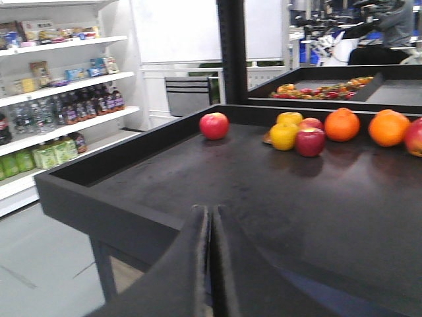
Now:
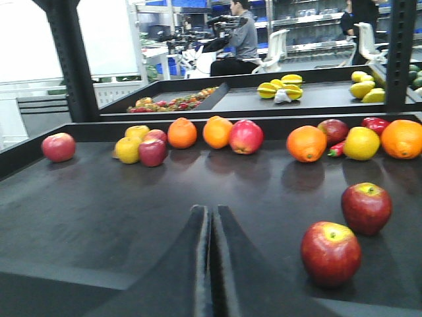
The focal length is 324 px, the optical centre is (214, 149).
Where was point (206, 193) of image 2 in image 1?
[382, 196]
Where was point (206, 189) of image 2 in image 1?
[380, 191]
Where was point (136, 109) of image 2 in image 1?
[279, 95]
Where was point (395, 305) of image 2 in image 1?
out of view
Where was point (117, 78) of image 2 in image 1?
[258, 62]
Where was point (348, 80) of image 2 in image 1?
out of view
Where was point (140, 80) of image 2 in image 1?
[282, 65]
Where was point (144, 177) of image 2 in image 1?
[301, 167]
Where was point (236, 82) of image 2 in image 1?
[394, 72]
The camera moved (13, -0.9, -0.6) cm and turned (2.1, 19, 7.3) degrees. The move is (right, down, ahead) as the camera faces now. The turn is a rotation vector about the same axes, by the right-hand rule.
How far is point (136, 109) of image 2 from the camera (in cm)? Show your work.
Match in image 1: (279, 95)
Lens distortion: small
Without the rotation = (279, 95) rotated by (-2.1, -19, -7.3) degrees = (164, 107)
Shift in x = 164 - 136 = 28 px
Pixels from centre = 164 - 214 = -50 px
Depth = (focal length × move right - pixels from centre × move ahead) / shift = (324 × 13 - (-50) × (-0.6)) / 28 = (4212 - 30) / 28 = 4182 / 28 = 149.4 cm
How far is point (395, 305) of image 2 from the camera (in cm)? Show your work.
Match in image 1: out of view, so can't triangulate
Depth by eye ≈ 40.2 cm
